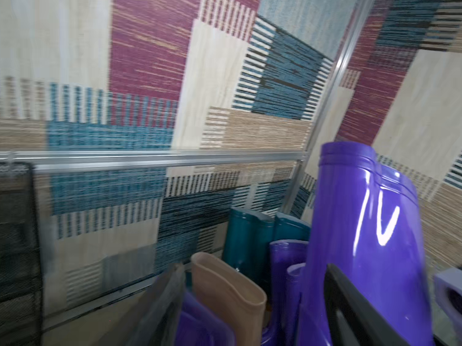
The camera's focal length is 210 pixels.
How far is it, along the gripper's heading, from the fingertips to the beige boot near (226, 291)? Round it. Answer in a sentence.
Along the gripper's pointing direction, the beige boot near (226, 291) lies ahead of the fingertips by 15 cm.
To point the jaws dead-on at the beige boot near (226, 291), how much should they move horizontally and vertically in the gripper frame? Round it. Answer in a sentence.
It's 5 cm left and 25 cm down in the gripper's frame.
